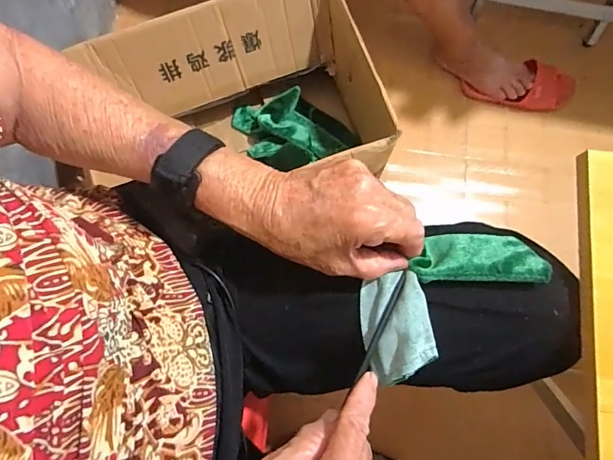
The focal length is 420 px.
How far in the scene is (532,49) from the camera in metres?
1.001

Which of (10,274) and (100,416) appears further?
(100,416)

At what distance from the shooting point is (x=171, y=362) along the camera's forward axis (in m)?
0.269

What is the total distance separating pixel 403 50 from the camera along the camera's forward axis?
93.7 cm

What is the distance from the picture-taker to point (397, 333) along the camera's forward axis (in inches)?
12.06

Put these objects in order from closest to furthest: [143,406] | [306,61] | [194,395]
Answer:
[143,406] → [194,395] → [306,61]

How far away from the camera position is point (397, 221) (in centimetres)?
27.4

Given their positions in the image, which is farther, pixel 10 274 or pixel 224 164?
pixel 224 164

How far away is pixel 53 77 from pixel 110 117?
4.2 cm

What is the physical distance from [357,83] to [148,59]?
361mm

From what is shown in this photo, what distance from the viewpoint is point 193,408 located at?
27.1 centimetres

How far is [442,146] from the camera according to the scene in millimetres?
881

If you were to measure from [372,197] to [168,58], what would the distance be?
582 millimetres

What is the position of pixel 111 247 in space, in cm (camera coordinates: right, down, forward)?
(-14.0, 1.3, 29.9)

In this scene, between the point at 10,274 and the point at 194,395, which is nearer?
the point at 10,274

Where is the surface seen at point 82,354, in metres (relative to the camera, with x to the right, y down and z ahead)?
(-0.111, 0.062, 0.207)

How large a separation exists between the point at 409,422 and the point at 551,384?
278 mm

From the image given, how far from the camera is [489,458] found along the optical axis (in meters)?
0.741

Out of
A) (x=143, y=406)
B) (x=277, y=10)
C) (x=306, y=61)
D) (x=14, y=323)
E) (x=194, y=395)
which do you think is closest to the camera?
(x=14, y=323)

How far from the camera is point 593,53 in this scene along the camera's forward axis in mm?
1012

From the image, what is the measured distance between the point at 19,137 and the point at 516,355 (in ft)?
1.323

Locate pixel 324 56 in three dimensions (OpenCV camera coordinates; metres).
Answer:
(0.033, -0.326, 0.786)

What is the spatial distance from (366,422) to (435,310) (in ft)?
0.325
